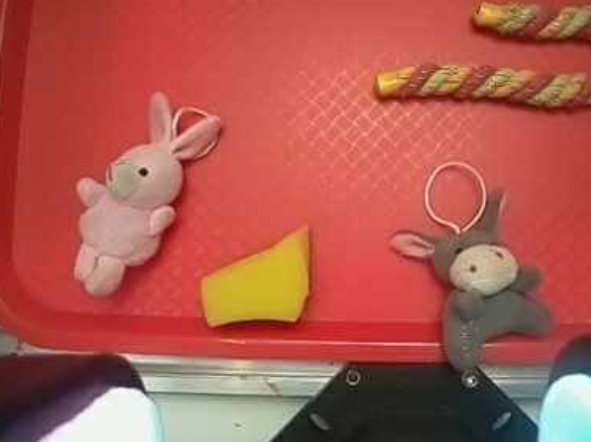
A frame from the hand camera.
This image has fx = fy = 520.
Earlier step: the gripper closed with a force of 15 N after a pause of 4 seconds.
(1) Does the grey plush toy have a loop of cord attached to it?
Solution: Yes, a pale loop of cord is attached to the grey plush toy.
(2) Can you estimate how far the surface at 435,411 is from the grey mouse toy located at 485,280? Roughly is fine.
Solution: 7 cm.
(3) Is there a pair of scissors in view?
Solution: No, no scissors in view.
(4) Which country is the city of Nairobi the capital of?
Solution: Kenya
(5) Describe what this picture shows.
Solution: A red tray holds a pink plush rabbit, a grey plush animal, a yellow wedge-shaped piece and two colourful twisted sticks, with parts of a gripper at the bottom edge.
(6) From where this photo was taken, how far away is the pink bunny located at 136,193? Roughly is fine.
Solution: 27 cm.
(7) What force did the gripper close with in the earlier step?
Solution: The gripper closed with a force of 15 N.
